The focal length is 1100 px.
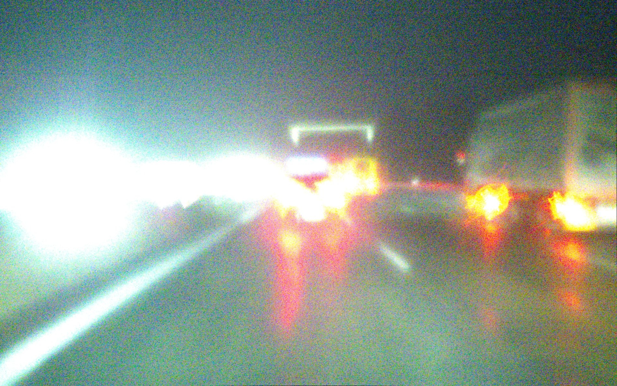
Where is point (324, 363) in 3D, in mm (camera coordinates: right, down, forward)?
(146, 1405, 8940)

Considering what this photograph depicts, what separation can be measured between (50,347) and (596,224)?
63.0 ft

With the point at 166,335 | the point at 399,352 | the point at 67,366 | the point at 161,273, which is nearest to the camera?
the point at 67,366

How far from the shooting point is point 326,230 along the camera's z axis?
101 ft

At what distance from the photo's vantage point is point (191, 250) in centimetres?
2176

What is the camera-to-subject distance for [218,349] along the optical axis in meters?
9.84

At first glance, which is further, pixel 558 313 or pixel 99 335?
pixel 558 313

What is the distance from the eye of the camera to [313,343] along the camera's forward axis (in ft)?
32.9

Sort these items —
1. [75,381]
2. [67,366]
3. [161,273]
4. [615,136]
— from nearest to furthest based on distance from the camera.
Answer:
[75,381] < [67,366] < [161,273] < [615,136]

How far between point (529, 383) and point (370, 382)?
1211 millimetres

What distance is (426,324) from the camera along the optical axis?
11.3 meters

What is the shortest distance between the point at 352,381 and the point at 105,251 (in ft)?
32.7

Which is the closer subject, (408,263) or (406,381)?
(406,381)

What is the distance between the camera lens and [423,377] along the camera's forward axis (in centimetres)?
846

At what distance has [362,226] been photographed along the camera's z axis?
3093 cm

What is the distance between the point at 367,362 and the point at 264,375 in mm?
1025

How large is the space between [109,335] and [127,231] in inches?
381

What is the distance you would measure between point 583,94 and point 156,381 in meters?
19.9

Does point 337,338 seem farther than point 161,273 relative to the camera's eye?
No

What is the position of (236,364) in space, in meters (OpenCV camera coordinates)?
(-0.56, 1.41, 8.95)

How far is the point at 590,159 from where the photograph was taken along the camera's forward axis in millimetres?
26338

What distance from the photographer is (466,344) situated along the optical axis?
9905mm

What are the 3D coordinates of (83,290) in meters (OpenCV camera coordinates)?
(-2.91, 1.32, 14.40)
